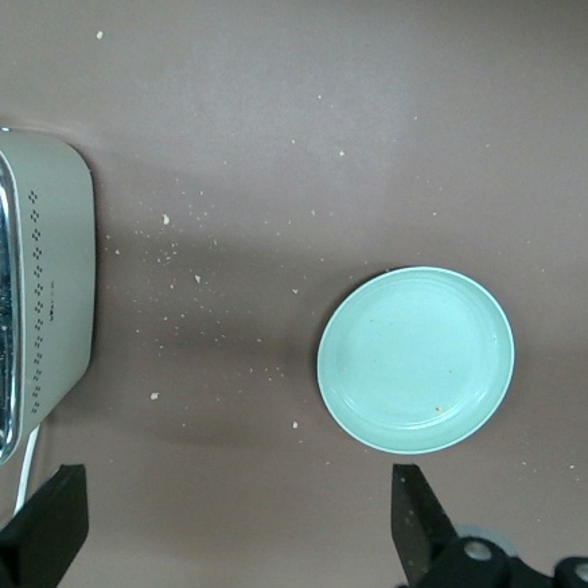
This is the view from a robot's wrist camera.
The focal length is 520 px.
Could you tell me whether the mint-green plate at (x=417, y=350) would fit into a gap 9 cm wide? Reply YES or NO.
NO
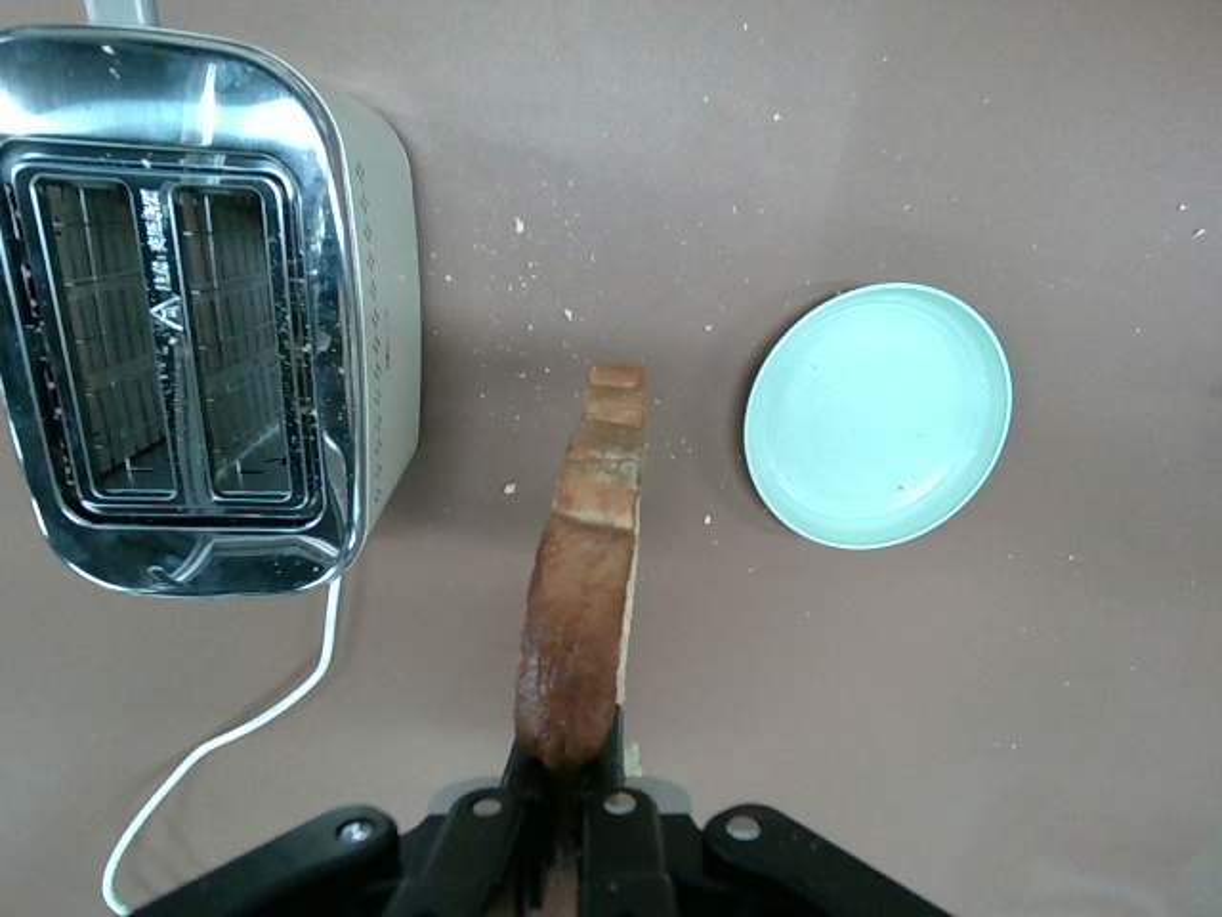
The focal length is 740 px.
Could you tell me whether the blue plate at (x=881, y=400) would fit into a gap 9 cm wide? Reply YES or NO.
NO
